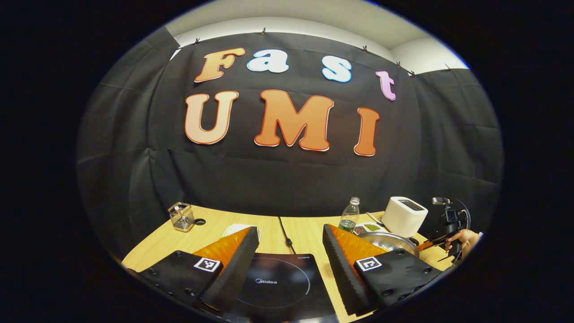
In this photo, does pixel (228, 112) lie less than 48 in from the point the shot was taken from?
Yes
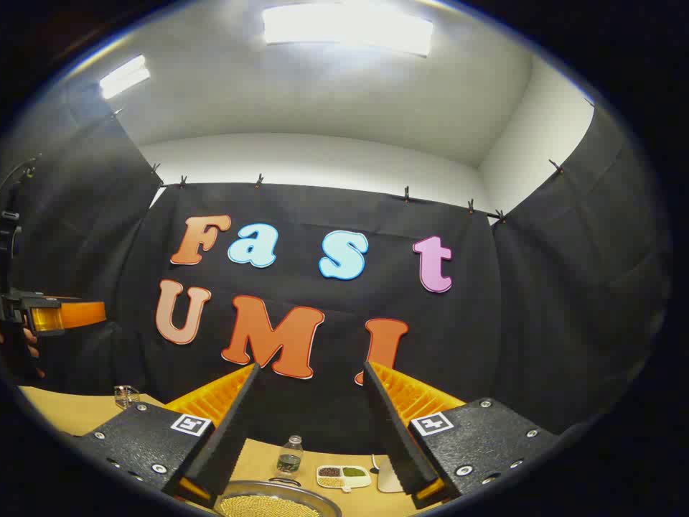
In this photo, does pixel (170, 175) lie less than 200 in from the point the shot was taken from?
Yes
